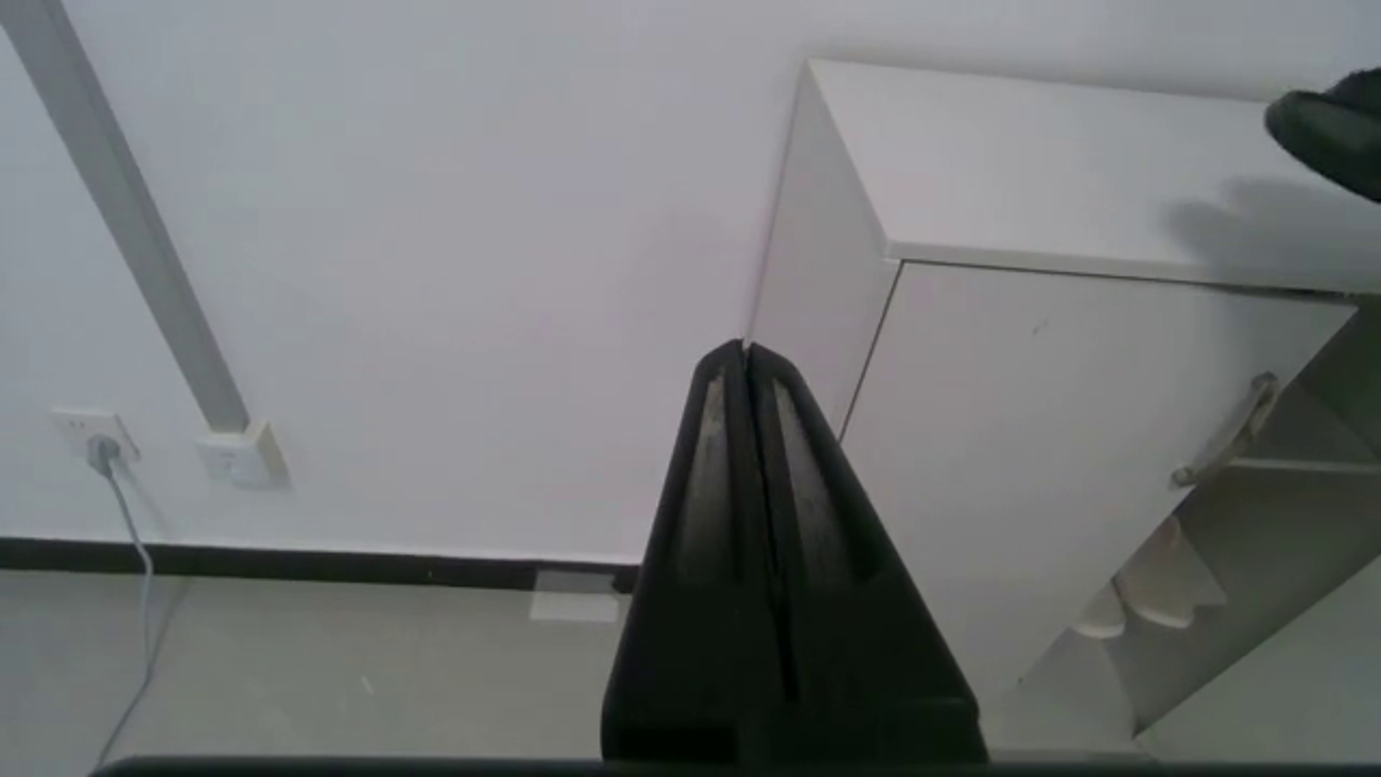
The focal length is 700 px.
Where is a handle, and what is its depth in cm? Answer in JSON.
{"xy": [1248, 419], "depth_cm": 45.1}
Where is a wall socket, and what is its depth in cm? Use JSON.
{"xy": [78, 421], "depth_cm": 83.2}
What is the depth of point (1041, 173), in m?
0.445
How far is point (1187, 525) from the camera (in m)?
0.831
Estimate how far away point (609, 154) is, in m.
0.645
